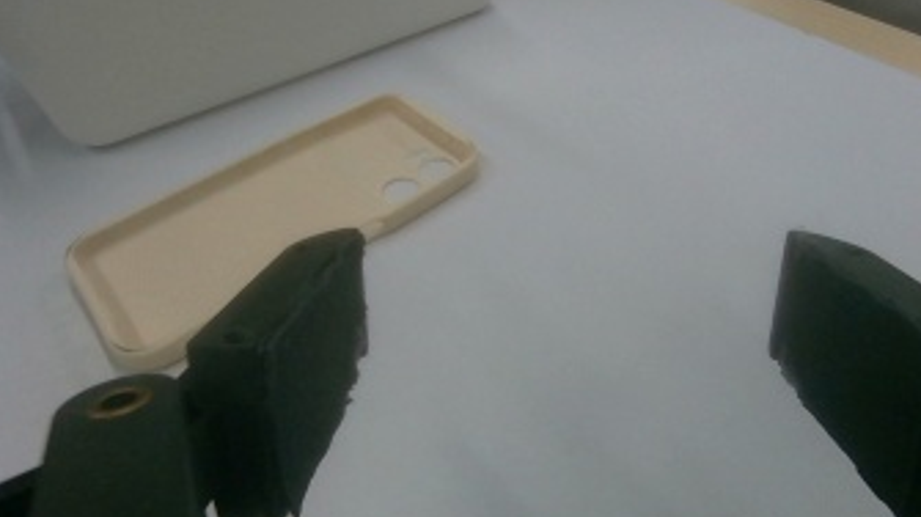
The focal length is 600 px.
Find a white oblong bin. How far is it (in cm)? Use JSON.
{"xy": [207, 6], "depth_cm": 29.0}
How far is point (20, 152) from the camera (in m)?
0.304
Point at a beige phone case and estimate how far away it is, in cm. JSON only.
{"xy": [248, 218], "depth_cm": 26.7}
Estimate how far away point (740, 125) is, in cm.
31.2
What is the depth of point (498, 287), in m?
0.239
